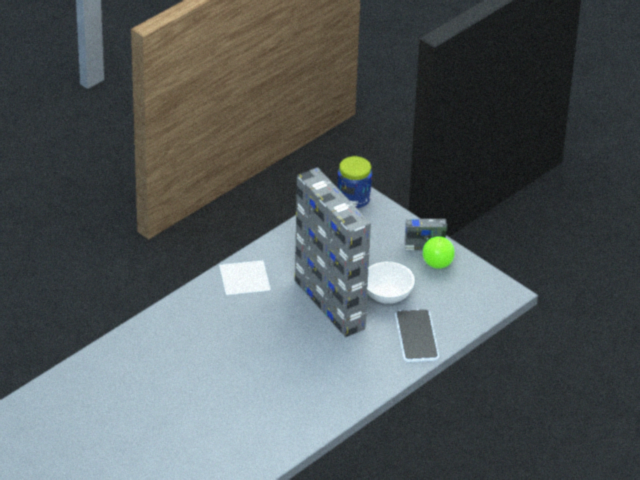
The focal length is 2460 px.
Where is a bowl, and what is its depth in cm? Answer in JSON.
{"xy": [389, 282], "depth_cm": 546.3}
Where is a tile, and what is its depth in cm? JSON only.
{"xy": [244, 277], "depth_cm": 547.0}
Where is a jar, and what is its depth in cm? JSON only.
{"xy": [355, 180], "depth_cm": 560.4}
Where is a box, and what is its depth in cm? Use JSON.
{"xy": [332, 252], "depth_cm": 524.4}
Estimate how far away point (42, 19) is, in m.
7.651
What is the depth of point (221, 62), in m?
6.716
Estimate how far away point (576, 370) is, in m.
6.525
